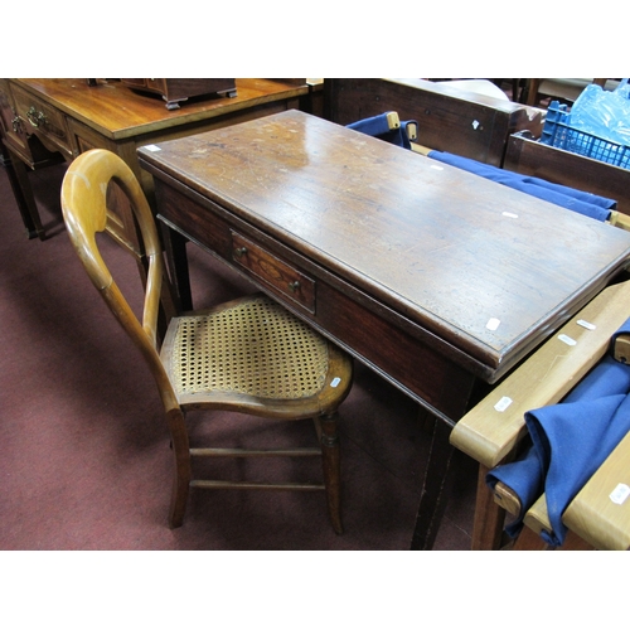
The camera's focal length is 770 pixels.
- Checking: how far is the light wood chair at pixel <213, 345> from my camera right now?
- 1.56 metres.
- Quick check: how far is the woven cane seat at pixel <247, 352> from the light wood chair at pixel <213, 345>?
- 0.07 metres.
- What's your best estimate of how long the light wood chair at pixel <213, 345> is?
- 0.88 metres.
